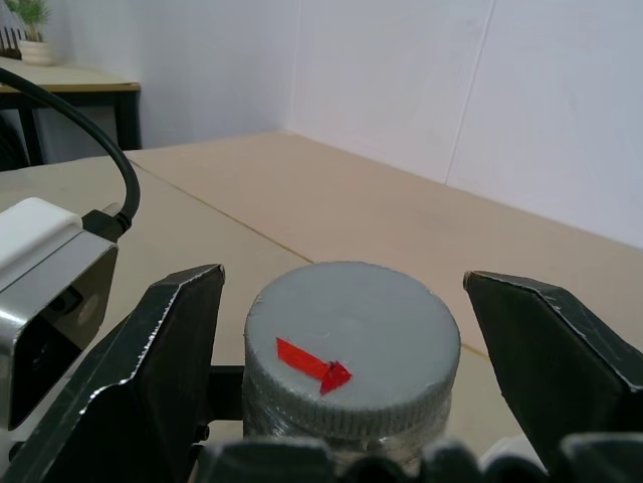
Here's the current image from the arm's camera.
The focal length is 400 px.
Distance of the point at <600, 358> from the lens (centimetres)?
6.1 cm
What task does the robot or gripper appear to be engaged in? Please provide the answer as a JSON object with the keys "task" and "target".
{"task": "positioning the gripper around a lidded container, possibly to grasp it or turn its lid", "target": "container with a round grey lid"}
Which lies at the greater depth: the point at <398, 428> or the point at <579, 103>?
the point at <579, 103>
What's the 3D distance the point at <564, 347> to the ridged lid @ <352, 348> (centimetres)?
3.7 cm
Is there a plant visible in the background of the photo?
Yes, there is.
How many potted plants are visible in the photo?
One potted plant.
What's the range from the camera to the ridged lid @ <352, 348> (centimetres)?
7.7 cm
